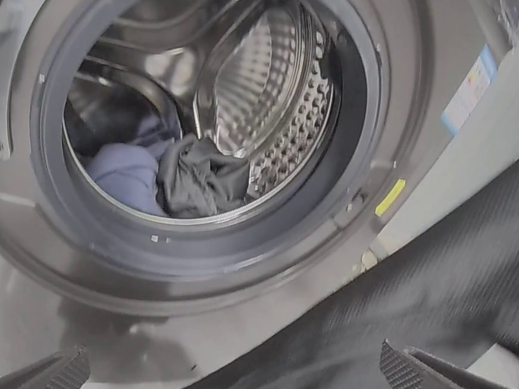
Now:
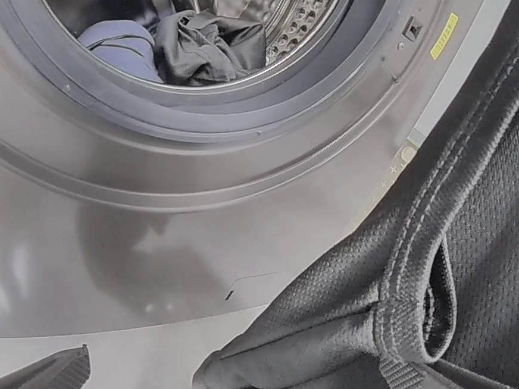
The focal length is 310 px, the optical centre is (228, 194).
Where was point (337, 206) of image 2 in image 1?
[287, 312]
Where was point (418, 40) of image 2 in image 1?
[365, 203]
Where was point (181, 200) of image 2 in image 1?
[159, 308]
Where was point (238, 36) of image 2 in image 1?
[226, 168]
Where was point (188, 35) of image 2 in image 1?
[185, 167]
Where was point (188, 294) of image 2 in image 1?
[157, 365]
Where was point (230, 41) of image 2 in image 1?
[218, 173]
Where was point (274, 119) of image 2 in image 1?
[236, 261]
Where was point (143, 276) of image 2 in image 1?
[123, 351]
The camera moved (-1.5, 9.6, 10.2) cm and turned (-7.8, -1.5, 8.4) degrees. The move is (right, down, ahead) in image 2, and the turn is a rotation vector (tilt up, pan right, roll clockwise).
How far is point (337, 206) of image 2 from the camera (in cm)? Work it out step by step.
In image 1: (287, 312)
Lens distortion: too large to triangulate
Depth by eye: about 41.0 cm
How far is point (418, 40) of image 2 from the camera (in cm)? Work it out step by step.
In image 1: (365, 203)
Lens distortion: too large to triangulate
Depth by eye: about 28.2 cm
